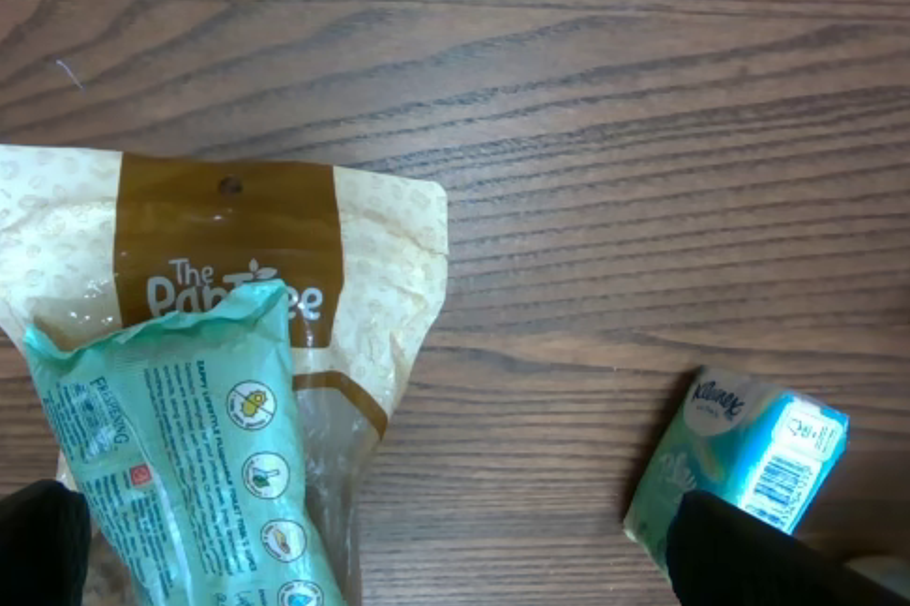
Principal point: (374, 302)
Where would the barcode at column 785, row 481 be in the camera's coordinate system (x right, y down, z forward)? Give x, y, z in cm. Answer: 13.0, 5.7, 19.0
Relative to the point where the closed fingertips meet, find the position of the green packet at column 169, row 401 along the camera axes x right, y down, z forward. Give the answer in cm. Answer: -5.2, -0.8, 6.3
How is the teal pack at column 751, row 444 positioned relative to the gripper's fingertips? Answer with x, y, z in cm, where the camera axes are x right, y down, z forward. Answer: 12.3, 1.2, 9.9
